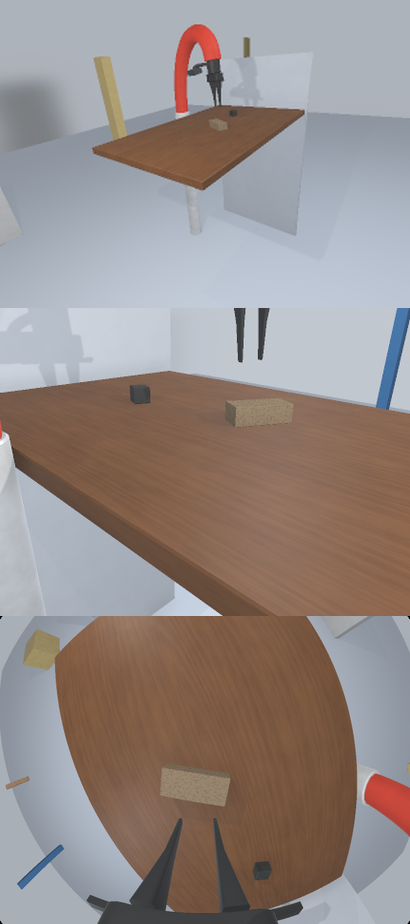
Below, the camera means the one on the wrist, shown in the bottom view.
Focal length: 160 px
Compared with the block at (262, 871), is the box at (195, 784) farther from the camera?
no
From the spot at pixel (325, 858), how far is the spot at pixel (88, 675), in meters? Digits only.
0.72
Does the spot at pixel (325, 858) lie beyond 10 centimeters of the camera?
yes
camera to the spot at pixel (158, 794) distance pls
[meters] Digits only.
0.27
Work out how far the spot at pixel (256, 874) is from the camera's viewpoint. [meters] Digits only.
0.28
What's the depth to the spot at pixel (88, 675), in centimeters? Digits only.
22
